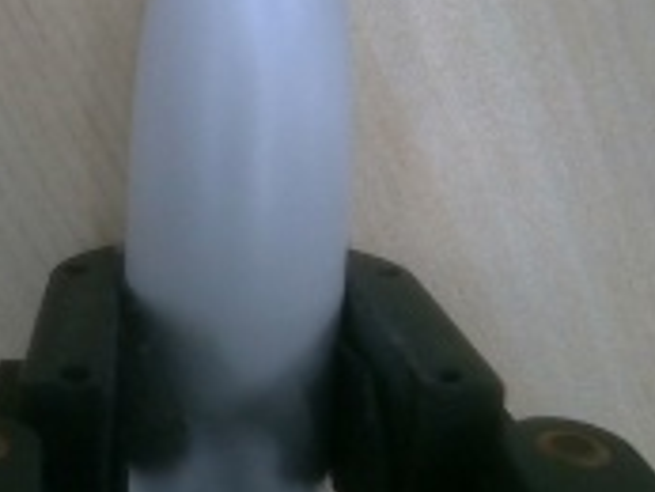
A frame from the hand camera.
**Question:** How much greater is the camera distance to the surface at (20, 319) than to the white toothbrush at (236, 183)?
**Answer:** Approx. 3.2 centimeters

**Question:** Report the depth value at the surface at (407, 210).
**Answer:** Approx. 11.6 centimeters

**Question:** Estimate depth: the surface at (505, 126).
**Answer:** Approx. 11.5 centimeters

